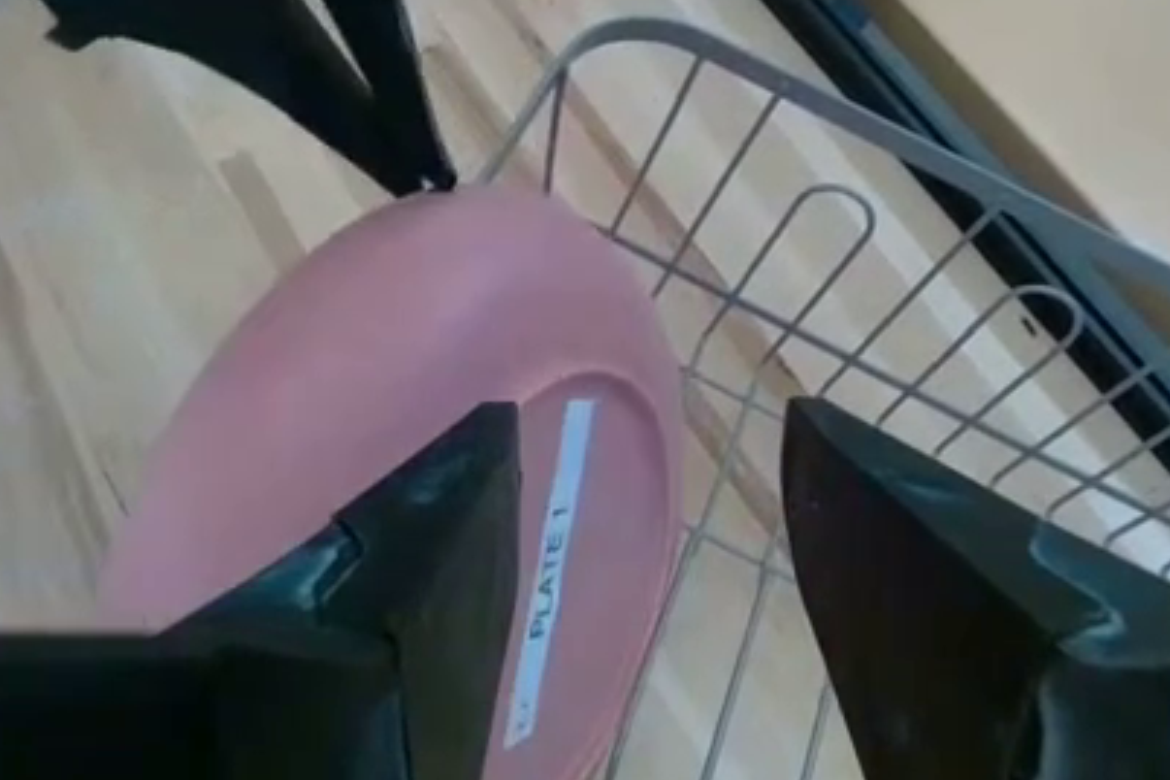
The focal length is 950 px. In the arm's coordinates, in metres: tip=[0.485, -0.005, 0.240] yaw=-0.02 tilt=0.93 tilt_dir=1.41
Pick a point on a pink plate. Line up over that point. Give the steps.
Pink plate: at (467, 301)
Spot straight below the gripper: (447, 728)
Gap right in the image ≈ -0.016 m (as if seen from straight overhead; perspective puts the point's pixel right of the landing spot)
Gap up in the image ≈ 0.060 m
Image right, in the arm's axes = (cos(yaw), sin(yaw)) = (cos(-0.02), sin(-0.02)) = (1.000, -0.020)
Image up, in the arm's axes = (-sin(yaw), cos(yaw)) = (0.020, 1.000)
Move = gap right * image right + gap up * image up = -0.016 * (1.000, -0.020) + 0.060 * (0.020, 1.000) = (-0.015, 0.060) m
Goal = tip + move = (0.485, -0.005) + (-0.015, 0.060) = (0.470, 0.055) m
Distance to move = sqrt((-0.015)^2 + 0.060^2) = 0.062 m
Lined up already (within 0.02 m)? 0.062 >= 0.02, so no
